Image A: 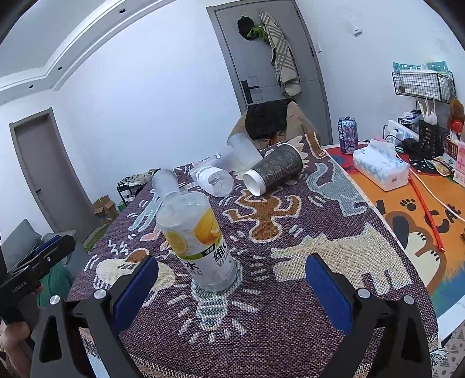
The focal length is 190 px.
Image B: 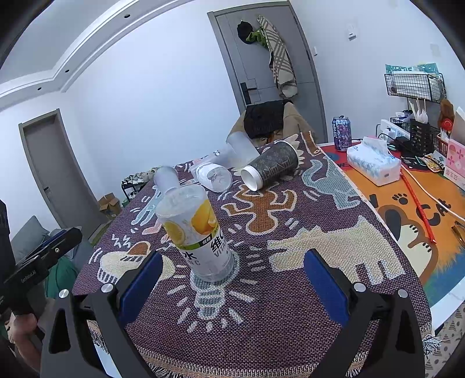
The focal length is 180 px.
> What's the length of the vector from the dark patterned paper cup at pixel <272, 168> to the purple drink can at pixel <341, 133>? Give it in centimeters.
Roughly 30.7 cm.
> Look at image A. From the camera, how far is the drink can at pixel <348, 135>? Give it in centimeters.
It's roughly 48.6 cm from the lens.
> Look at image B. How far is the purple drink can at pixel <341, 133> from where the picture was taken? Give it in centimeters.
It's 47.3 cm away.
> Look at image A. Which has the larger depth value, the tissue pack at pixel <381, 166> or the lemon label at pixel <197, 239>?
The more distant is the tissue pack.
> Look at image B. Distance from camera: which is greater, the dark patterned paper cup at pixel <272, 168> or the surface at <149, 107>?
the surface at <149, 107>
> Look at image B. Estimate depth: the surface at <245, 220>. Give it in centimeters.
I'd estimate 35.2 cm.
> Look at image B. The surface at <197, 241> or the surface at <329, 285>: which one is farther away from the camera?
My answer is the surface at <197, 241>.
